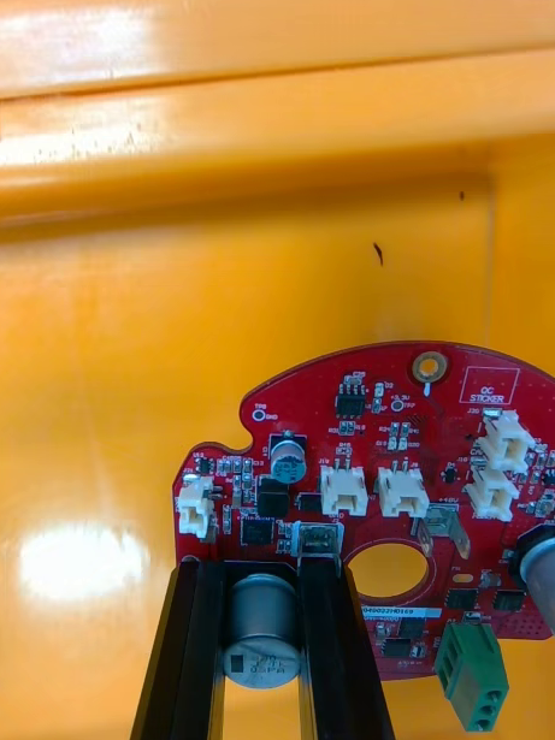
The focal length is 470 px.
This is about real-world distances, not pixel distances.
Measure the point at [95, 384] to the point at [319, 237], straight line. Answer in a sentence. The distance of the point at [95, 384] from the point at [319, 237] is about 94 mm.
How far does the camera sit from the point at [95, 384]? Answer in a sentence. The camera is separated from the point at [95, 384] by 168 mm.
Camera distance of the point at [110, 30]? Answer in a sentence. The camera sees the point at [110, 30] at a depth of 133 mm.
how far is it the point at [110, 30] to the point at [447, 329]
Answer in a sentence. Measured in 3D, the distance from the point at [110, 30] to the point at [447, 329] is 146 mm.
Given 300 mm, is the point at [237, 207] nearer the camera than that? Yes
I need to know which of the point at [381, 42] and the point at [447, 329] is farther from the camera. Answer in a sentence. Of the point at [381, 42] and the point at [447, 329], the one farther from the camera is the point at [447, 329].
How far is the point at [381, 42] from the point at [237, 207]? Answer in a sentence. The actual distance between the point at [381, 42] and the point at [237, 207] is close to 66 mm.
